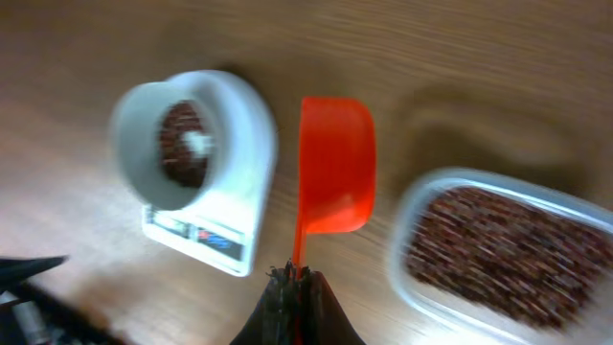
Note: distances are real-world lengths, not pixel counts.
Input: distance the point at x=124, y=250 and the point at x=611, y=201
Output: 553 mm
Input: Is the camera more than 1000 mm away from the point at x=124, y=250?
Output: No
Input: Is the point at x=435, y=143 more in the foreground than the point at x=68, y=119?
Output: Yes
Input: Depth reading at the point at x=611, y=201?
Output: 249 mm
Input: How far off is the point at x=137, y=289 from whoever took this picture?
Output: 452 mm
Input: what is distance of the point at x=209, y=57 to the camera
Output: 351 mm
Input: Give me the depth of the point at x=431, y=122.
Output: 284 mm
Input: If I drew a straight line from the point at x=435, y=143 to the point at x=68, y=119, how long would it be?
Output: 489 mm
